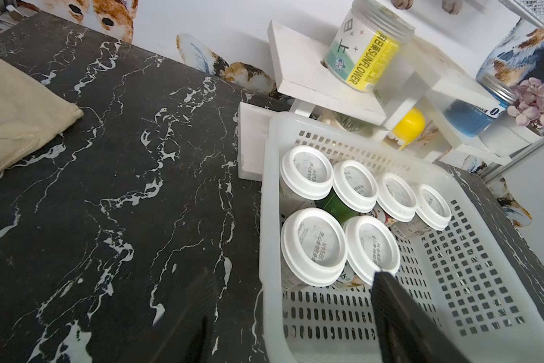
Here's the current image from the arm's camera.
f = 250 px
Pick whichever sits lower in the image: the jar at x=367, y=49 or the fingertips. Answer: the fingertips
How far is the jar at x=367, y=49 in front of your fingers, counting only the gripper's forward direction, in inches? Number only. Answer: 9.9
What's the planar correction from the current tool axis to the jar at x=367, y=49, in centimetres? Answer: right: 8.6, then up: 5.0
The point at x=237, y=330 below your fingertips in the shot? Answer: yes
